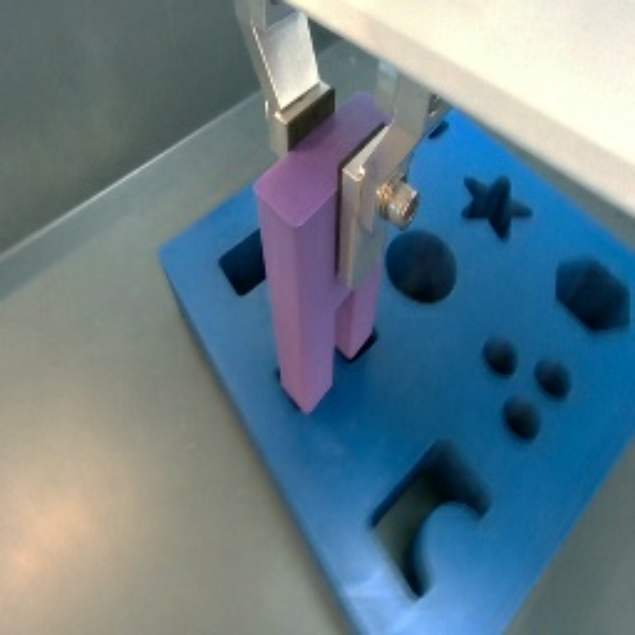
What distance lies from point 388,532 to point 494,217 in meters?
0.17

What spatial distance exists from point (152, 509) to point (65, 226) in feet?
0.67

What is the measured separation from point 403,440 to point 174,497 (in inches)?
5.31

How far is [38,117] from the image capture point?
291 millimetres

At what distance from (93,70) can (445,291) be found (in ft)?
0.96

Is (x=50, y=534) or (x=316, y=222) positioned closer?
(x=316, y=222)

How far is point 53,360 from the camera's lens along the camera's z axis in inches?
10.48

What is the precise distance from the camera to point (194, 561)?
21.1 centimetres

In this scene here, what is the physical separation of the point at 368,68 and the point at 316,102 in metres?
0.32

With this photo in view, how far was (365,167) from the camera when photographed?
0.12 meters

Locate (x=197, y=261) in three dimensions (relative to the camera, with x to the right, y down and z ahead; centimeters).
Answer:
(-6.9, -2.5, 23.5)

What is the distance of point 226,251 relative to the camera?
9.39 inches

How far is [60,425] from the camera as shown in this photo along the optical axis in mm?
246

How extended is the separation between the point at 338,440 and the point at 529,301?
0.13 m

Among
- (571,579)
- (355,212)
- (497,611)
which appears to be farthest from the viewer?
(571,579)

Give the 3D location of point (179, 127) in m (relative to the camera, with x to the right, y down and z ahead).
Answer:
(-0.122, -0.133, 0.360)

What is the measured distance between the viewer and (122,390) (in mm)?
256

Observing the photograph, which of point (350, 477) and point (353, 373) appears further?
point (353, 373)

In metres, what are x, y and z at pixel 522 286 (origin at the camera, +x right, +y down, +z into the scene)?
(0.122, -0.013, 0.222)

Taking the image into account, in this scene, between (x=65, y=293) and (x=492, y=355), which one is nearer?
(x=492, y=355)

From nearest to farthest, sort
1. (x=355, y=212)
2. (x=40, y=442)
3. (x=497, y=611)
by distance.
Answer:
(x=355, y=212), (x=497, y=611), (x=40, y=442)

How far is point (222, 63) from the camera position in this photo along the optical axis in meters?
0.36

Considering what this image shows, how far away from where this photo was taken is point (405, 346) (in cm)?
20.8
